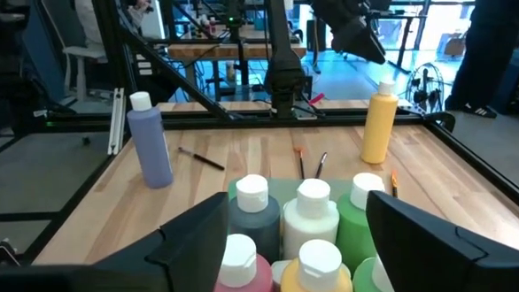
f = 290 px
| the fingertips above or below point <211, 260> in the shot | Above |
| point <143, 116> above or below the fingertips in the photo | Above |
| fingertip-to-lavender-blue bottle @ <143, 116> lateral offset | Left 215 mm |
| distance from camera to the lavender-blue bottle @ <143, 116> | 438 mm |
